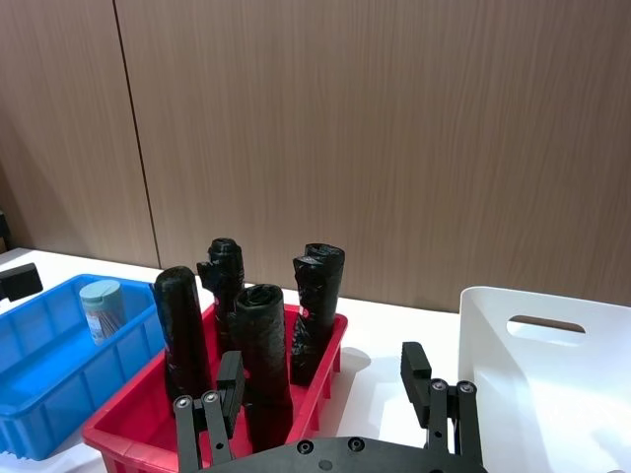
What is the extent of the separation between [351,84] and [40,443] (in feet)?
1.77

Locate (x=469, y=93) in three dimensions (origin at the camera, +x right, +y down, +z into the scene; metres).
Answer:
(0.199, -0.184, 0.492)

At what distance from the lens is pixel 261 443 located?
0.36 m

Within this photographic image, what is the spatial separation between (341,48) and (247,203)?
0.28 m

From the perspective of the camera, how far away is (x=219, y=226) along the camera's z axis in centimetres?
68.5

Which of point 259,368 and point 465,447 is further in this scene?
point 259,368

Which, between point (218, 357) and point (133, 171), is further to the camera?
point (133, 171)

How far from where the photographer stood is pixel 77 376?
392 millimetres

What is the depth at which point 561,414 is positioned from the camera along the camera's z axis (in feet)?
1.36

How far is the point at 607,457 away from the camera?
36.6cm

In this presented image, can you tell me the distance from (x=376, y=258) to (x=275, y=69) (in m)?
0.32

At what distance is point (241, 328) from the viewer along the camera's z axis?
32.5 cm

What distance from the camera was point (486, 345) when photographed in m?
0.46

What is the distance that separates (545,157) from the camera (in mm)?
490

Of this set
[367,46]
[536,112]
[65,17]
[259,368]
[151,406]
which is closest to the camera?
[259,368]

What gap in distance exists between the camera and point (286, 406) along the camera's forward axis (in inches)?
14.53

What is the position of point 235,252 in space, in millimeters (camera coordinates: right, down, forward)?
(-92, 19, 455)

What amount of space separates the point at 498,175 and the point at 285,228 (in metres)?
0.33

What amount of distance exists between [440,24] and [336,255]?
317mm

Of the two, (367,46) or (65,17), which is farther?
(65,17)

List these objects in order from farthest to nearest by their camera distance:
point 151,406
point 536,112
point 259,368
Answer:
point 536,112 > point 151,406 > point 259,368

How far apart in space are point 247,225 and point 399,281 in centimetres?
27.0

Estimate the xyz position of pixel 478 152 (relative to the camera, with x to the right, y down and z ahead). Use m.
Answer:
(0.219, -0.113, 0.514)
